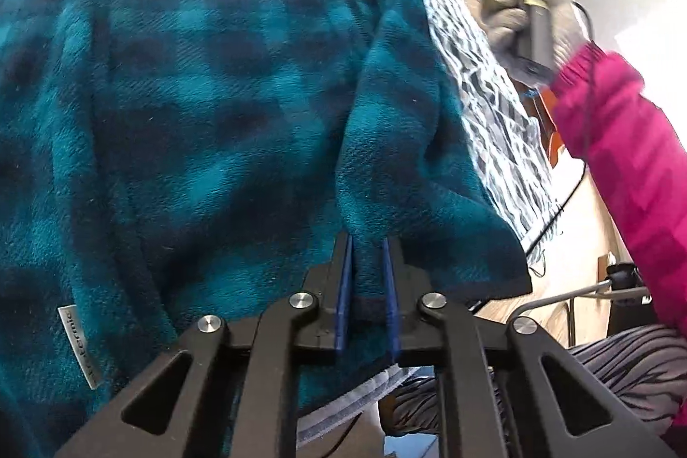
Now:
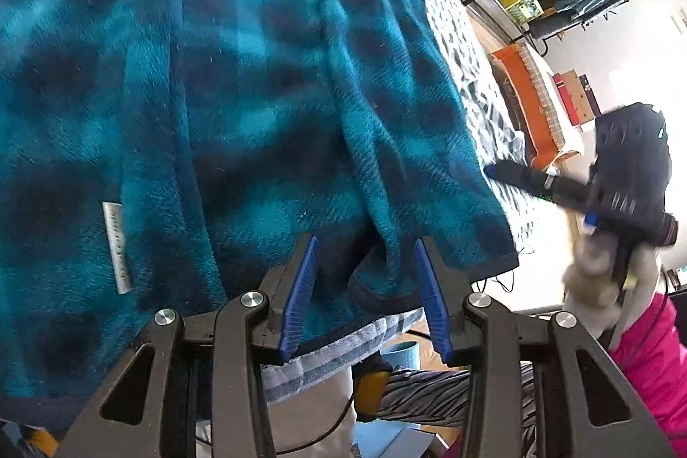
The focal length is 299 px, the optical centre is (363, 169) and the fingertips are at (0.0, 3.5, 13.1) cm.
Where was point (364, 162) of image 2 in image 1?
[337, 202]
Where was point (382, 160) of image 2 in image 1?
[361, 200]
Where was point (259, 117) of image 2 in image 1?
[208, 177]
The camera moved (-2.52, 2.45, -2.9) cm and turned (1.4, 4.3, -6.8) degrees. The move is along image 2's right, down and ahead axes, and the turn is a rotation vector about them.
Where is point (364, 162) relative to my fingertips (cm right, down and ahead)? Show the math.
Match in image 1: (337, 202)
Lens distortion: small
With the camera's turn undone = (337, 202) rotated by (-1.4, -4.3, 6.8) degrees = (310, 205)
Disparity in x = 310 − 364 = -54 px
Pixels from centre = 310 − 363 = -53 px
Depth = (focal length × move right − pixels from centre × move ahead) / disparity = (299 × (-2.52) − (-53) × (-2.9)) / (-54) = (-753.48 − 153.7) / (-54) = -907.18 / (-54) = 16.8 cm
Right of the camera = (x − centre x) × depth / focal length = (364 − 363) × 16.8 / 299 = 0.1 cm
Down from the camera = (y − centre y) × depth / focal length = (162 − 169) × 16.8 / 299 = -0.4 cm
Offset = (right, down, depth) − fingertips = (0.1, -0.4, 16.8) − (0.0, 3.5, 13.1) = (0.1, -3.9, 3.7) cm
Between the fingers? no
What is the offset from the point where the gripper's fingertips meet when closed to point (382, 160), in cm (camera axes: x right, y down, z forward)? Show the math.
Match in image 1: (361, 200)
Lens distortion: small
With the camera's turn undone = (361, 200) rotated by (-1.4, -4.3, 6.8) degrees = (334, 206)
Disparity in x = 334 − 382 = -48 px
Pixels from centre = 334 − 363 = -29 px
Depth = (focal length × move right − pixels from centre × move ahead) / disparity = (299 × (-2.52) − (-29) × (-2.9)) / (-48) = (-753.48 − 84.1) / (-48) = -837.58 / (-48) = 17.4 cm
Right of the camera = (x − centre x) × depth / focal length = (382 − 363) × 17.4 / 299 = 1.1 cm
Down from the camera = (y − centre y) × depth / focal length = (160 − 169) × 17.4 / 299 = -0.5 cm
Offset = (right, down, depth) − fingertips = (1.1, -0.5, 17.4) − (0.0, 3.5, 13.1) = (1.1, -4.0, 4.3) cm
Between the fingers? no
